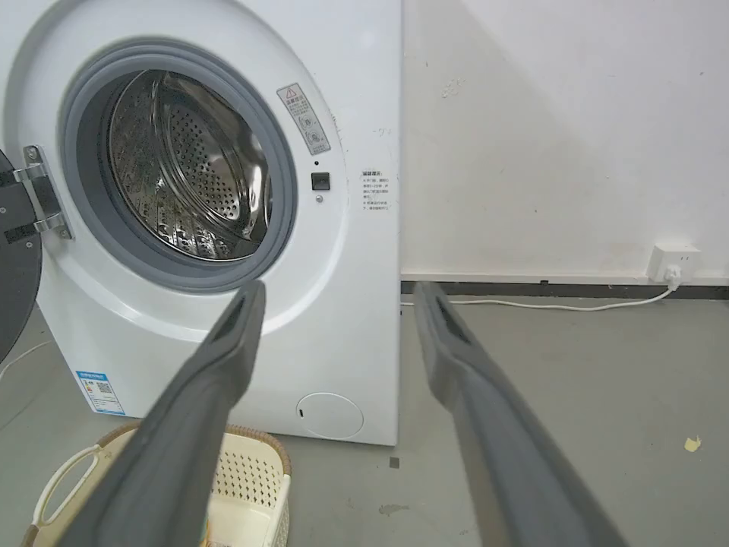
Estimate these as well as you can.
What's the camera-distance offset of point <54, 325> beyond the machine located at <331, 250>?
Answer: 10.0 centimetres.
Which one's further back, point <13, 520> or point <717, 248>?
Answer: Point <717, 248>.
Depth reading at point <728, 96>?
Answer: 80.6 centimetres.
